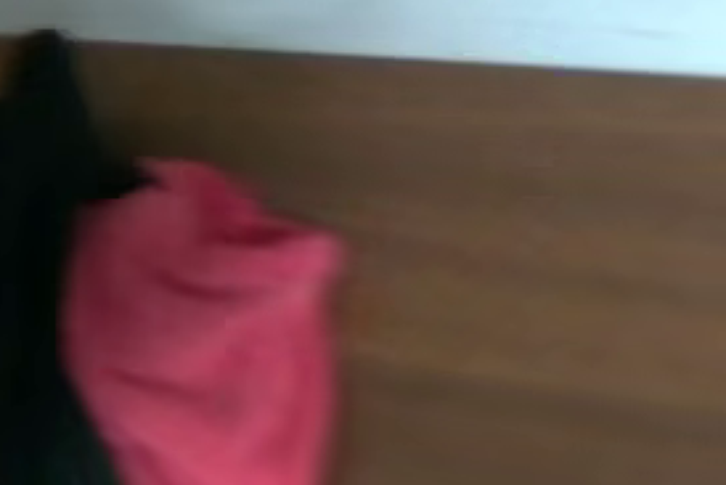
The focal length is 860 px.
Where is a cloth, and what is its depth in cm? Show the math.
Location: (197, 290)
Opposite edges: (84, 397), (333, 409)
Span in the image = √((333 − 84)² + (409 − 397)²) = 249 px
Physical span ≈ 8.5 cm
Distance from the camera = focal length × physical span ÷ span in the image = 860 × 8.5 ÷ 249 = 29.4 cm
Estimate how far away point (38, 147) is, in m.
0.334
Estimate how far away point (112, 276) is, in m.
0.306
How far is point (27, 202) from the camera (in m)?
0.323
